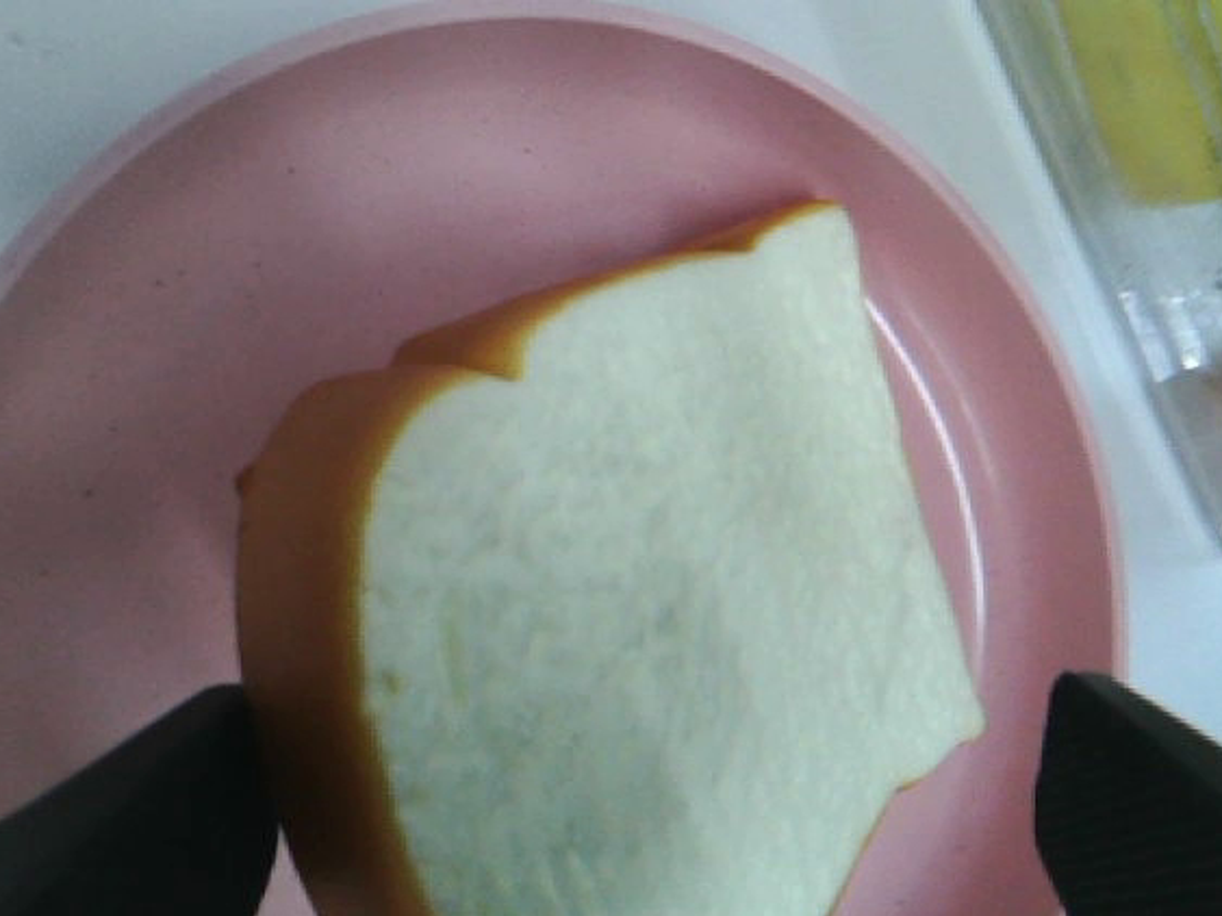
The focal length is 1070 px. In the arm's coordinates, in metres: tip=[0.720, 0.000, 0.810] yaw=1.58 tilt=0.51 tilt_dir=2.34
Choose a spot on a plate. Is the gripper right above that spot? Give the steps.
Plate: at (406, 168)
Spot straight below the gripper: (492, 643)
Error right in the picture ≈ -0.016 m
Error up in the picture ≈ 0.080 m
Picture right, in the arm's axes = (cos(yaw), sin(yaw)) = (cos(1.58), sin(1.58)) = (-0.009, 1.000)
Picture up, in the arm's axes = (-sin(yaw), cos(yaw)) = (-1.000, -0.009)
Move = error right * picture right + error up * picture up = -0.016 * (-0.009, 1.000) + 0.080 * (-1.000, -0.009) = (-0.080, -0.017) m
Target = tip + move = (0.720, 0.000) + (-0.080, -0.017) = (0.640, -0.017) m
Distance to move = sqrt((-0.080)^2 + (-0.017)^2) = 0.082 m
Lined up (within 0.02 m)? 0.082 >= 0.02, so no
